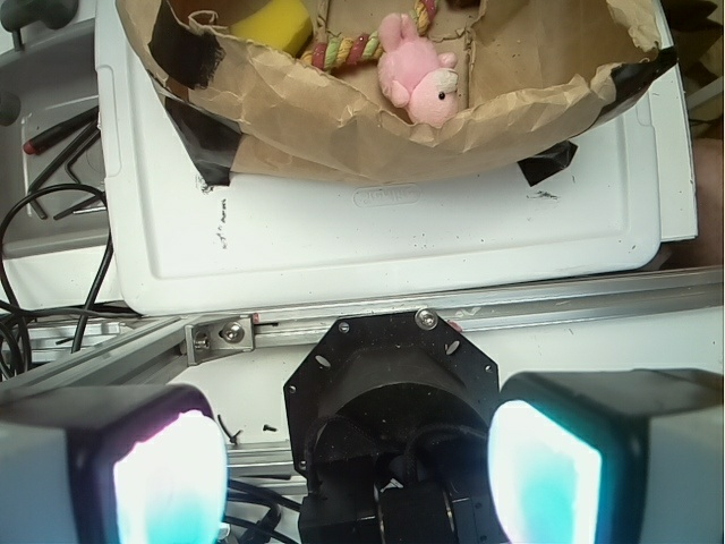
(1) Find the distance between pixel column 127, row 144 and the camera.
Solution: 0.280 meters
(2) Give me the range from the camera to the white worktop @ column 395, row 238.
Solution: 0.273 meters
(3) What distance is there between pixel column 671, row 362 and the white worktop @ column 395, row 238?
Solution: 0.233 meters
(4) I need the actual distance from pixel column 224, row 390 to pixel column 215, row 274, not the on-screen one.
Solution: 0.089 meters
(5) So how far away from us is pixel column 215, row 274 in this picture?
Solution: 0.277 meters
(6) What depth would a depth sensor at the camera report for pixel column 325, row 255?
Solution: 0.274 meters
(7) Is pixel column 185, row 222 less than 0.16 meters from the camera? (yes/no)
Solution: no
